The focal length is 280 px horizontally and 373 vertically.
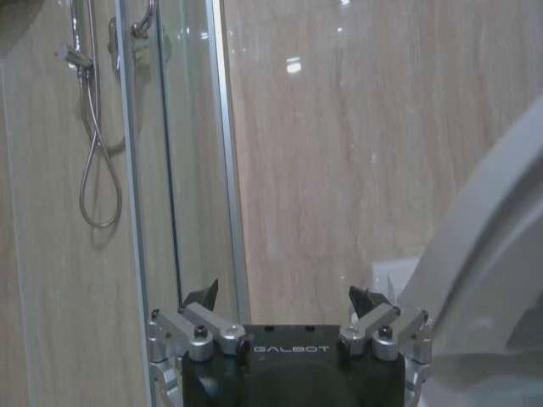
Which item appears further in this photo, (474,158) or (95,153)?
(95,153)

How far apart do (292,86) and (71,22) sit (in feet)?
2.56

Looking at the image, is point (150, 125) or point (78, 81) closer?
point (150, 125)

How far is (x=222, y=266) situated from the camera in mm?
815

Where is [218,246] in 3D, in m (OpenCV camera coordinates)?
(-0.160, 0.087, 0.809)

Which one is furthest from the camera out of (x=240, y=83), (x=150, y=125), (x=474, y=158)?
(x=240, y=83)

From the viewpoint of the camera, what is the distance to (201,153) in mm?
744

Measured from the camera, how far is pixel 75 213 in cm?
98.5

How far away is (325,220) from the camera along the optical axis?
84.0cm

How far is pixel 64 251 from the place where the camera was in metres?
0.99

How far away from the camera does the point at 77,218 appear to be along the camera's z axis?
98.3 cm

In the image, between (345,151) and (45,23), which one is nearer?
(345,151)

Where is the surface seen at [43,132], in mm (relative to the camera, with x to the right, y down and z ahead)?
(-846, -205, 1014)

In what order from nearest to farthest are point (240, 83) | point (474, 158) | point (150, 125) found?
point (150, 125) → point (474, 158) → point (240, 83)

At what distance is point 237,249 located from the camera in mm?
873

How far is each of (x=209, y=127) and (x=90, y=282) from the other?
24.15 inches

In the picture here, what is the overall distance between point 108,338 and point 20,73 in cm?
81.7

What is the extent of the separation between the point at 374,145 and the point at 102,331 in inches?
40.39

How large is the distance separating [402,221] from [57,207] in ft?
3.87

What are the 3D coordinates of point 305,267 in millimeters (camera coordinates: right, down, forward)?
(97, 139, 838)

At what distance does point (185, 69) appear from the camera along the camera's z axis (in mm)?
658

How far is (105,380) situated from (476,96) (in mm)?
1369

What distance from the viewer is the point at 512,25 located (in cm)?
77.5
